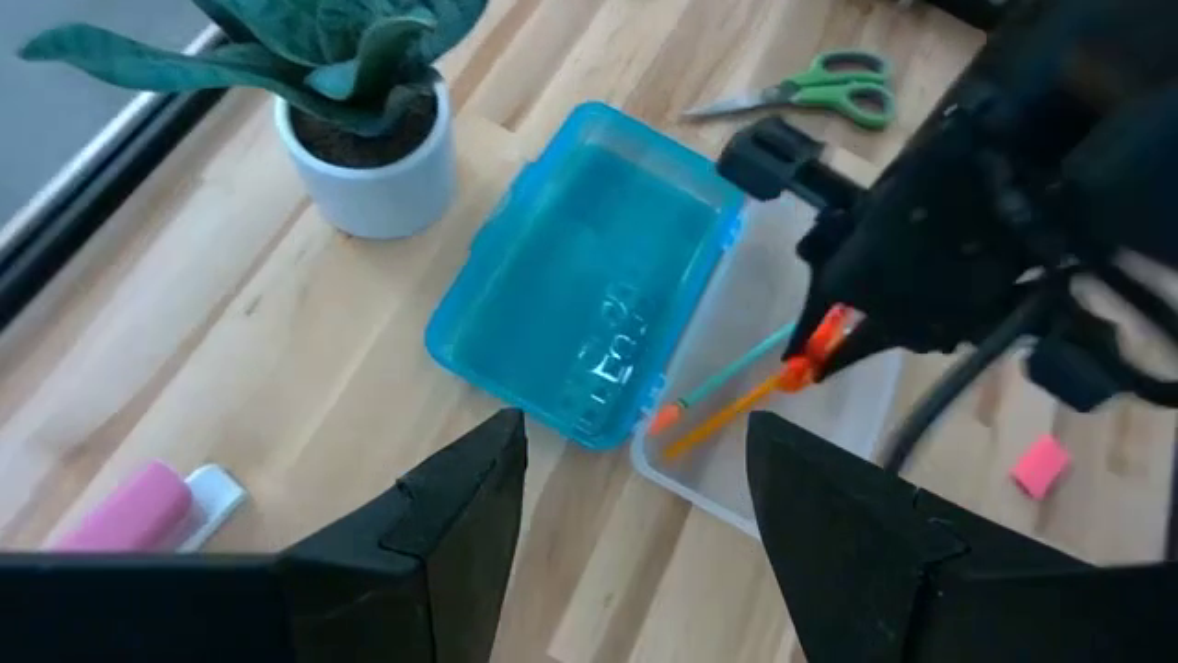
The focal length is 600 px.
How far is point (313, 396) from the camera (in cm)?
35.2
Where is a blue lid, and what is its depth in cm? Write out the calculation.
Pixel: (565, 306)
Edge pixels: (491, 219), (686, 323)
Size in pixels = √((686 − 491)² + (323 − 219)²) = 221 px
True size ≈ 14.3 cm
Distance = focal length × true size ÷ size in pixels = 600 × 14.3 ÷ 221 = 38.8 cm
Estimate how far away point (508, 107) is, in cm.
43.7
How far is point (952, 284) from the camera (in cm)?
23.9
